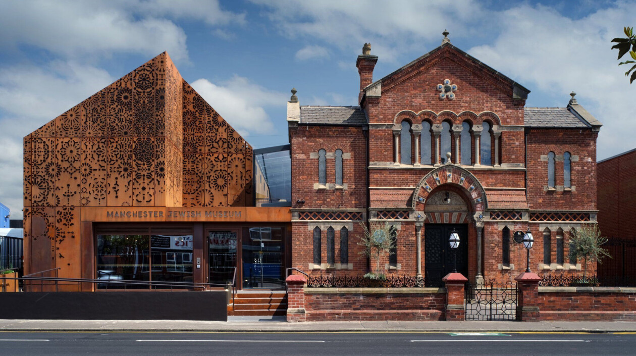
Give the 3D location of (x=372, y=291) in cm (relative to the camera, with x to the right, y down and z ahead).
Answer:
(172, 356, 1764)

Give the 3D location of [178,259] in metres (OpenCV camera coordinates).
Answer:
(-5.73, 3.37, 23.17)

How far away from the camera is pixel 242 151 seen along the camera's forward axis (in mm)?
25531

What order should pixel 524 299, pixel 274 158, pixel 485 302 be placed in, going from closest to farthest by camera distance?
pixel 524 299 < pixel 485 302 < pixel 274 158

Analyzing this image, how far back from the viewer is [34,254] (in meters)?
22.6

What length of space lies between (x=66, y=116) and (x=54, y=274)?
645 cm

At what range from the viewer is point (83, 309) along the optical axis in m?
18.2

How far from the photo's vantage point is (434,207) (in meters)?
23.1

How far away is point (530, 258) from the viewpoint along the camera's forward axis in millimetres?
22969

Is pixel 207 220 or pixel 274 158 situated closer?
pixel 207 220

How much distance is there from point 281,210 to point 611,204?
60.4ft

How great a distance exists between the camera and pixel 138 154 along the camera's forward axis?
75.9 ft

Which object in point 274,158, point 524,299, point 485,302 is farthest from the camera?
point 274,158

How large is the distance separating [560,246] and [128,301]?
673 inches

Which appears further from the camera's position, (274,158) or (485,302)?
(274,158)

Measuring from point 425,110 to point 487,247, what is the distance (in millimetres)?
6041

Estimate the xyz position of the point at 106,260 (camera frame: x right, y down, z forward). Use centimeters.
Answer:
(-864, 338, 2295)

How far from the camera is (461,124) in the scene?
23141mm

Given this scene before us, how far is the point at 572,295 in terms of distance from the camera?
17.8m

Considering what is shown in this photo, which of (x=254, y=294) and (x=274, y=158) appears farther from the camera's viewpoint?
(x=274, y=158)

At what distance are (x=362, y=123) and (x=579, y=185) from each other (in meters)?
9.56

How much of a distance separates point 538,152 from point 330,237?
31.0 ft

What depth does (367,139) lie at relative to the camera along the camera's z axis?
2320 cm
